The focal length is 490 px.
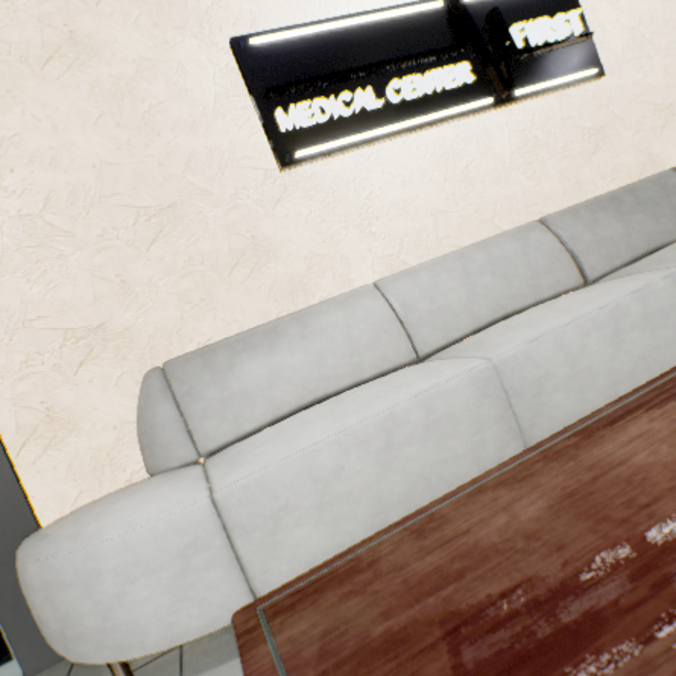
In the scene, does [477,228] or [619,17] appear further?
[619,17]

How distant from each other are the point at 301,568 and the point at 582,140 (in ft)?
11.0

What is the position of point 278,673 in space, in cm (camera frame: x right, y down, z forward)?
(-8, 45, 62)

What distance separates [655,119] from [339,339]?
3066 mm

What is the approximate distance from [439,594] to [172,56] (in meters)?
2.90

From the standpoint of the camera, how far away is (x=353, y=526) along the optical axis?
67.9 inches

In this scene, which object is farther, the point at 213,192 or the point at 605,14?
the point at 605,14

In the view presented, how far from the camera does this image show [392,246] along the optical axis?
293 centimetres

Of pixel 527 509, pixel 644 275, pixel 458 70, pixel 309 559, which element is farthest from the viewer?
pixel 458 70

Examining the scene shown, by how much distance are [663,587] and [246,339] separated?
6.84ft

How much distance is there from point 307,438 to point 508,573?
1.17 metres

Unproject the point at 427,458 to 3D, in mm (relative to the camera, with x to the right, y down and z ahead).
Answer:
(340, 464, 1842)

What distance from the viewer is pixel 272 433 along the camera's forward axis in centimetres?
198

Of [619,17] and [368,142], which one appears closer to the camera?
[368,142]

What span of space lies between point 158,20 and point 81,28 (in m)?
0.39

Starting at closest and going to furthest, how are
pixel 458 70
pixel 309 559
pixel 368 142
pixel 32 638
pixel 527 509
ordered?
pixel 527 509
pixel 309 559
pixel 32 638
pixel 368 142
pixel 458 70

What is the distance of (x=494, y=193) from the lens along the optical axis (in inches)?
126

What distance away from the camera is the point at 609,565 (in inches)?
23.3

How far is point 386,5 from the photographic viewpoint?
310 cm

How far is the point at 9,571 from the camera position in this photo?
2114mm

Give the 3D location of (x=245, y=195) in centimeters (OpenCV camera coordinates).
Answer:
(-51, -77, 269)

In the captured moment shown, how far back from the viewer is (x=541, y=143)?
3361mm

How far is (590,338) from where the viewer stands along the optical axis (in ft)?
7.04
